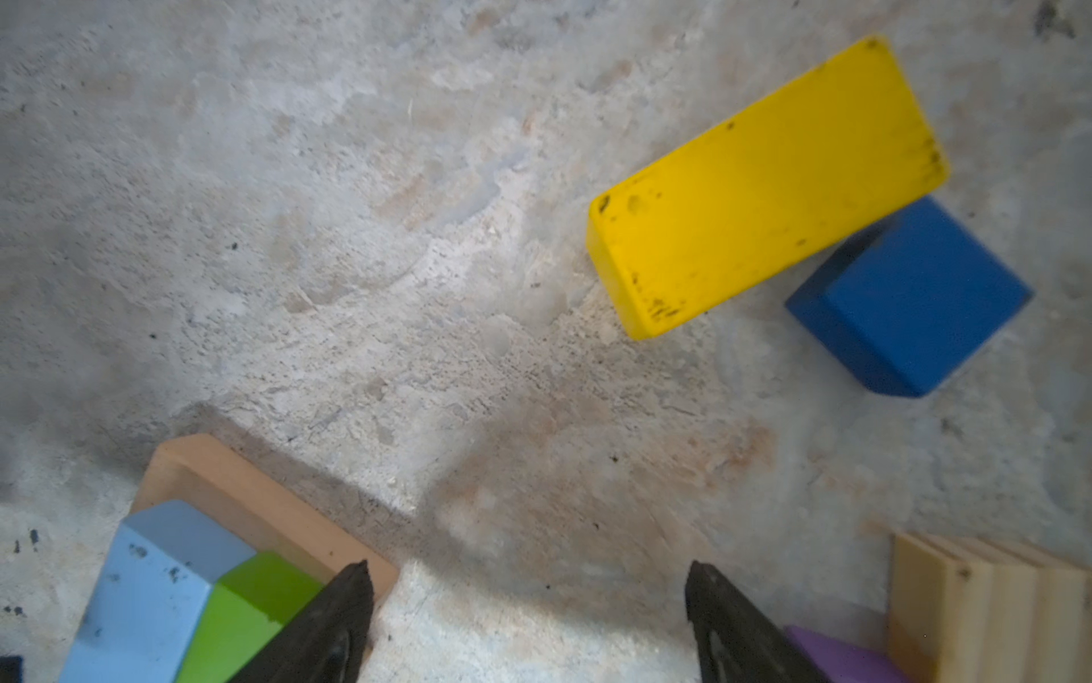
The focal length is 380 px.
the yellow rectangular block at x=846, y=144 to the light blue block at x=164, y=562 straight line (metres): 0.168
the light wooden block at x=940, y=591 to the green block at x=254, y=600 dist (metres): 0.154
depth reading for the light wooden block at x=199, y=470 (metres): 0.107
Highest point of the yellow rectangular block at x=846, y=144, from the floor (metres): 0.028
